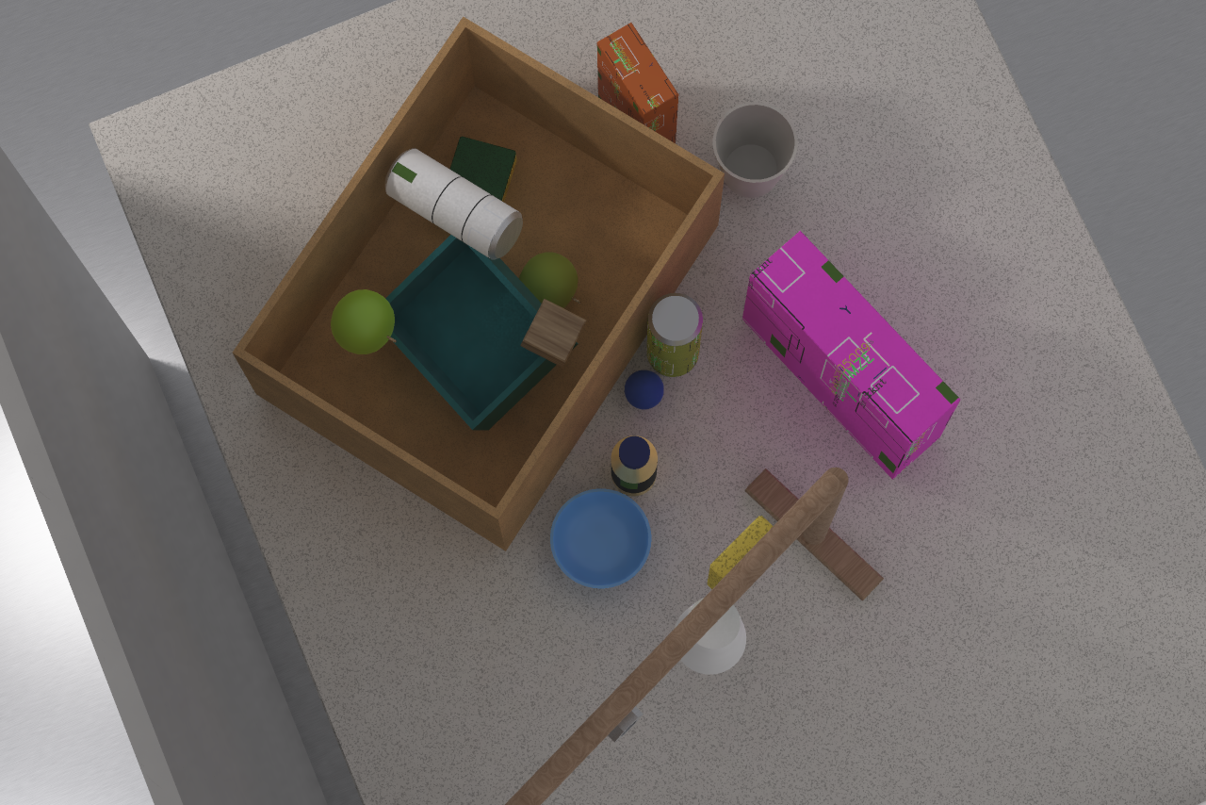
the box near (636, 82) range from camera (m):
2.6
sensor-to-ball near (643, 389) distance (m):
2.6
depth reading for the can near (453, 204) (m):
2.5
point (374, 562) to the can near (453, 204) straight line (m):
0.4
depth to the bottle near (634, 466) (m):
2.5
